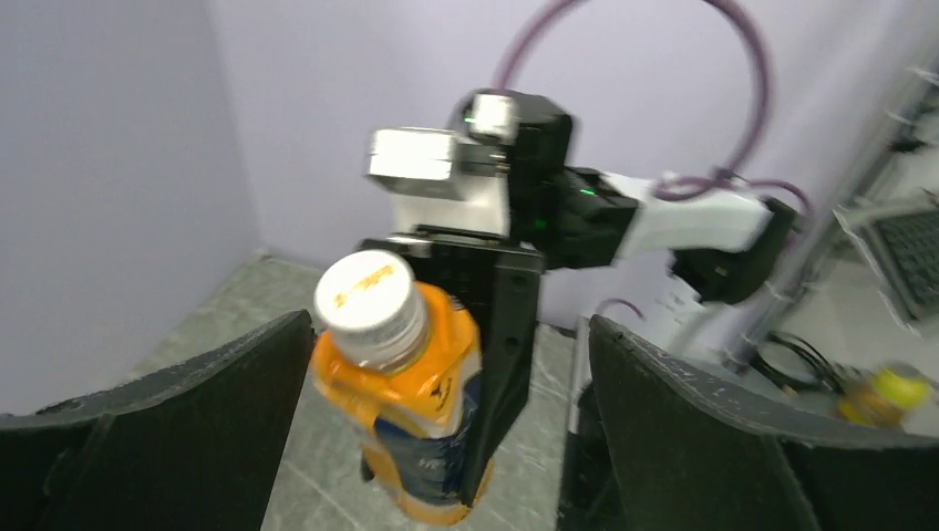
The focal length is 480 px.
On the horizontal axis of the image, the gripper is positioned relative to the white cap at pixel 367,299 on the right.
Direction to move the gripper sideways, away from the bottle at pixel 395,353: right.
